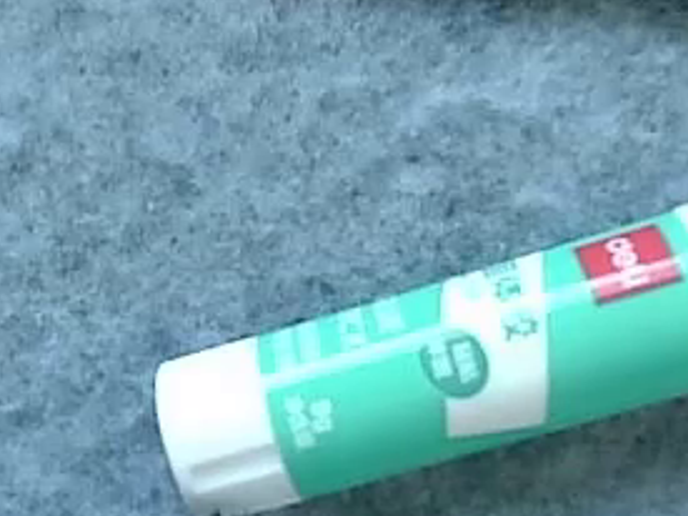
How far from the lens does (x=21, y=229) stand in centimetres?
16.4

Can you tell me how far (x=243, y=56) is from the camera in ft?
0.548

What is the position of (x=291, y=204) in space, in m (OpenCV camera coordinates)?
(-0.007, -0.008, 0.162)

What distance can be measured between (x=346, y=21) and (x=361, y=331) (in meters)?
0.049

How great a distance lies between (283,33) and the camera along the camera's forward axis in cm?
16.7

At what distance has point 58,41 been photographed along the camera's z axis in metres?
0.170

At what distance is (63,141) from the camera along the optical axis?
6.55 inches

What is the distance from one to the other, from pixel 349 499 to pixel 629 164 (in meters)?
0.059

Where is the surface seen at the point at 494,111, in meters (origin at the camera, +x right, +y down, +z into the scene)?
(0.021, -0.020, 0.162)

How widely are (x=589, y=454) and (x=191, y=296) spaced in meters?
0.059

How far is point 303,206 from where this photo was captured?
162 mm

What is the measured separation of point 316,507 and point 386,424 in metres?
0.021

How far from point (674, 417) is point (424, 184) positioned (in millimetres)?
46

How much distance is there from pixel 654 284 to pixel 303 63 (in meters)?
0.059

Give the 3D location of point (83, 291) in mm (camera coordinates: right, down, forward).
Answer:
(-38, 5, 162)

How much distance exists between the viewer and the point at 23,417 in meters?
0.159

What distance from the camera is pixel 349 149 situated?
0.163 metres

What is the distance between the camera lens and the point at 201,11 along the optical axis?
0.554 feet
